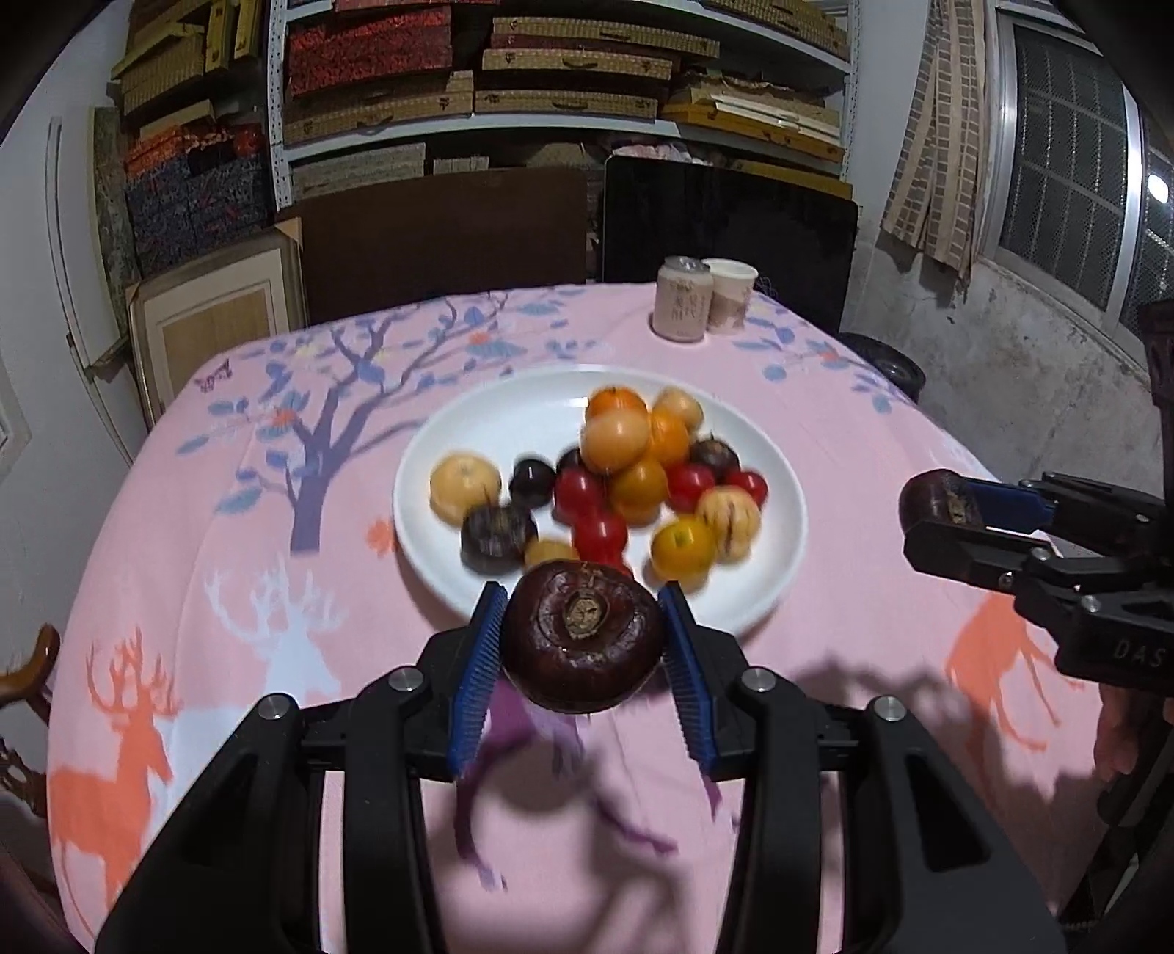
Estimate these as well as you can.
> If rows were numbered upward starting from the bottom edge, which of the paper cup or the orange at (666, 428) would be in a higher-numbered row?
the paper cup
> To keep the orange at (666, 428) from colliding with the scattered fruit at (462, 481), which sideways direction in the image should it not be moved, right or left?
left
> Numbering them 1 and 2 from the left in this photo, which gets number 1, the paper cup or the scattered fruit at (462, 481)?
the scattered fruit
